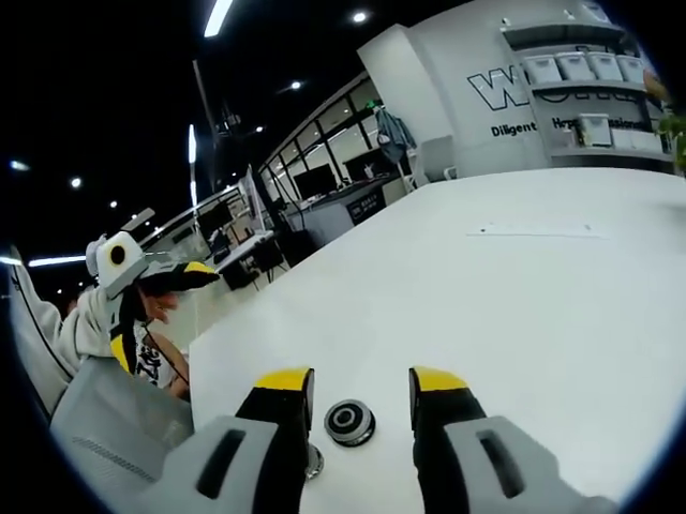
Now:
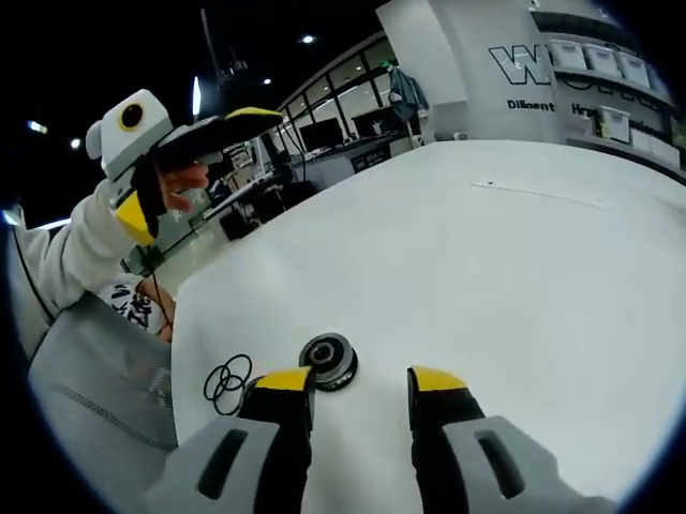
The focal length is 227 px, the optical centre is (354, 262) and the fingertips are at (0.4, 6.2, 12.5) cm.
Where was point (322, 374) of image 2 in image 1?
[343, 434]
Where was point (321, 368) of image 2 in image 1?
[342, 430]
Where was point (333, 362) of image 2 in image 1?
[354, 424]
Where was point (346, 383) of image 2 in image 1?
[365, 441]
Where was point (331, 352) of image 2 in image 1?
[352, 416]
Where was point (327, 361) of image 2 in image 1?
[349, 424]
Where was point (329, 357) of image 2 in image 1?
[350, 420]
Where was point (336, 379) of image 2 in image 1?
[356, 437]
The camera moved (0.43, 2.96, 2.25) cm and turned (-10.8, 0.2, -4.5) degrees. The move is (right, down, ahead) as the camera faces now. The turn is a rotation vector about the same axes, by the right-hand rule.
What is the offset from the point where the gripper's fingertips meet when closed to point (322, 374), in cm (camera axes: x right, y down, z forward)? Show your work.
In image 1: (343, 434)
Lens distortion: too large to triangulate
Depth: about 13.8 cm
Right of the camera: about -2.2 cm
Down from the camera: about 7.5 cm
Offset = (right, down, depth) - fingertips = (-2.2, 7.5, 13.8) - (0.4, 6.2, 12.5) = (-2.6, 1.3, 1.3) cm
Between the fingers? maybe
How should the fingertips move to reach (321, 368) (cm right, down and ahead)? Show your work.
In image 1: (342, 430)
Lens distortion: too large to triangulate
Depth: about 14.0 cm
Right of the camera: about -2.3 cm
Down from the camera: about 7.2 cm
Offset = (right, down, depth) - fingertips = (-2.3, 7.2, 14.0) - (0.4, 6.2, 12.5) = (-2.7, 1.0, 1.5) cm
Between the fingers? maybe
